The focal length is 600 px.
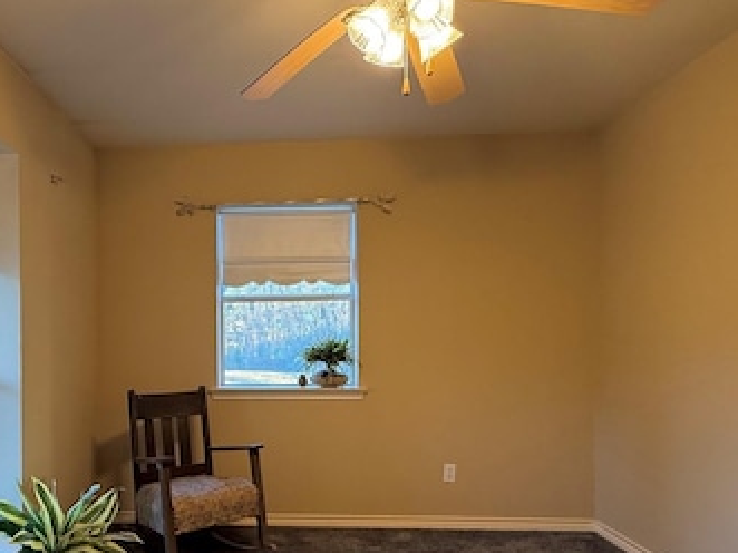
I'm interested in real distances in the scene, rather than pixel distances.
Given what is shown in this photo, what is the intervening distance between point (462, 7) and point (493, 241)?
1.70 meters

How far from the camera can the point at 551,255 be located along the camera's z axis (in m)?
3.99

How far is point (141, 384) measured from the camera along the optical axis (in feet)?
11.7

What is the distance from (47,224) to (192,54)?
1.10m

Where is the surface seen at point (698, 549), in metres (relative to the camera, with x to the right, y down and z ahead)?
(1.45, 1.26, 2.97)

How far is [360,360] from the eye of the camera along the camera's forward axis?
3790 millimetres

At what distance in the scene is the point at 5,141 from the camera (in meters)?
2.41

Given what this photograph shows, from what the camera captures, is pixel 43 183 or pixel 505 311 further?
pixel 505 311

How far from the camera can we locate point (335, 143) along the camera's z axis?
3.89m

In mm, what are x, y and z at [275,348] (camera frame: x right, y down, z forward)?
(-620, 475, 3791)

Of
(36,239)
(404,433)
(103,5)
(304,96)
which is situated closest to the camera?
(103,5)

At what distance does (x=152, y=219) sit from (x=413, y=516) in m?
2.47

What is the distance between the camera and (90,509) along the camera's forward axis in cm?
229

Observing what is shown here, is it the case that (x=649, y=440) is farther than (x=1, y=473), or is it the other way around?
(x=649, y=440)

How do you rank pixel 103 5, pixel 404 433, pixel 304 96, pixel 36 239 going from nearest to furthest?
pixel 103 5
pixel 36 239
pixel 304 96
pixel 404 433

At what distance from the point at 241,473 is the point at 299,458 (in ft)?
1.24

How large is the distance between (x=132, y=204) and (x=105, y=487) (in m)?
1.80

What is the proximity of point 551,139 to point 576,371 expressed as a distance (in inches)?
55.3

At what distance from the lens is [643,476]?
11.2 feet

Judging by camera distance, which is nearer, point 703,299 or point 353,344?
point 703,299

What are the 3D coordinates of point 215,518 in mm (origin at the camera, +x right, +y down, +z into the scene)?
(-791, 1247, 2876)

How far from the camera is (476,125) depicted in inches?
150

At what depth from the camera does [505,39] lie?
9.11 ft
